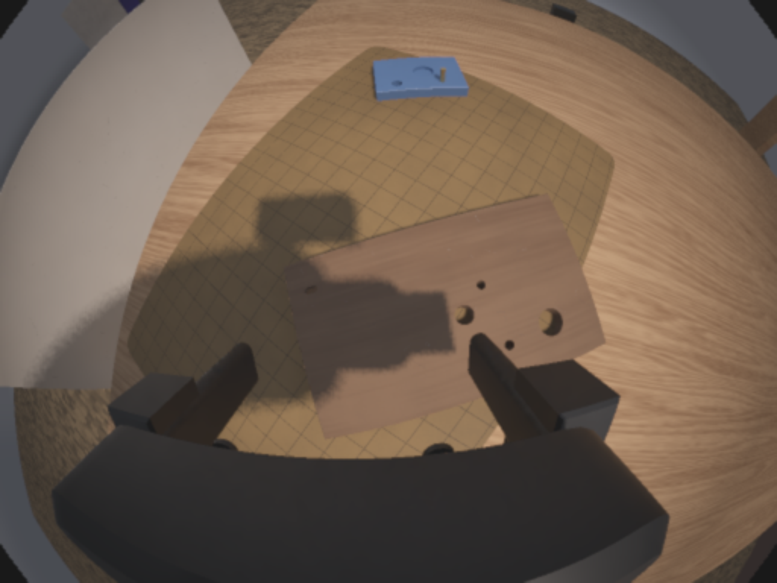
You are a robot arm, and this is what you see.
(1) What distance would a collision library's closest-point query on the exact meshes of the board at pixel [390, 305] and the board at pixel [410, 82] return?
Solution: 108 millimetres
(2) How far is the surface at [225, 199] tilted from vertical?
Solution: 90°
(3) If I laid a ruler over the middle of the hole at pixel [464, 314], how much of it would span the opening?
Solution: 11 millimetres
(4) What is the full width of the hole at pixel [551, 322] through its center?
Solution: 16 millimetres
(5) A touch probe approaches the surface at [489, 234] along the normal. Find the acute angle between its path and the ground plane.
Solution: 90°
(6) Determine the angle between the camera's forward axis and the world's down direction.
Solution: 13°
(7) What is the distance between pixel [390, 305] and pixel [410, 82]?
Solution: 177 millimetres
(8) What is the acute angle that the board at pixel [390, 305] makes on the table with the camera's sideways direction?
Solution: 16°
